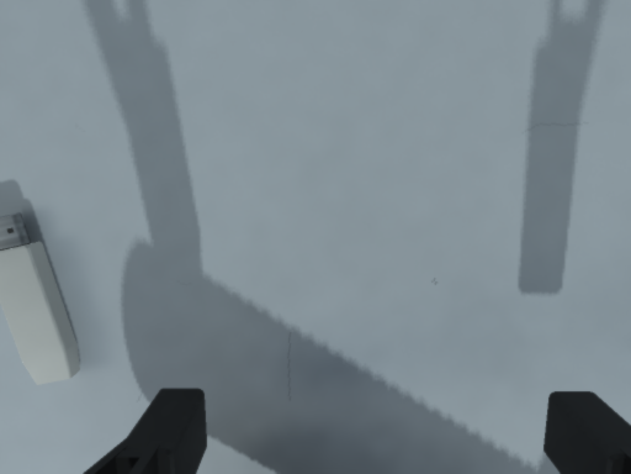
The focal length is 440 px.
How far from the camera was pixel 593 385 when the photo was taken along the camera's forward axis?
101 mm

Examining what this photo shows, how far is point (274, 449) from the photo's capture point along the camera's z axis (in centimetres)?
10.6

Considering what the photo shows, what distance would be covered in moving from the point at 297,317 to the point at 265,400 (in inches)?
0.87

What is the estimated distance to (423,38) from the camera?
0.288 ft

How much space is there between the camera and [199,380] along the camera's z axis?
103 millimetres

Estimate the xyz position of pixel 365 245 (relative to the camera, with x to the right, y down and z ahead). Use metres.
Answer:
(0.011, 0.002, 0.096)

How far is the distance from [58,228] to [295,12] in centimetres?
6.9

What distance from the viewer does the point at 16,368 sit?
10.4 cm

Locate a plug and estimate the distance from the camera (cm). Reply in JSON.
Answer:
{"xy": [35, 305], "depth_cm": 9.5}

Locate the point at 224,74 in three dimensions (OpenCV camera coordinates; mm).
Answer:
(-19, -33, 90)

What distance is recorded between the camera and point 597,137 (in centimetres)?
9.0

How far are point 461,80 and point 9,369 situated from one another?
12.1cm

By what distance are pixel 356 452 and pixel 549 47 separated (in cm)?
9.9

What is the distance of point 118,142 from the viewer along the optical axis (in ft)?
0.306

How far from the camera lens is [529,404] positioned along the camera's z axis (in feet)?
0.336
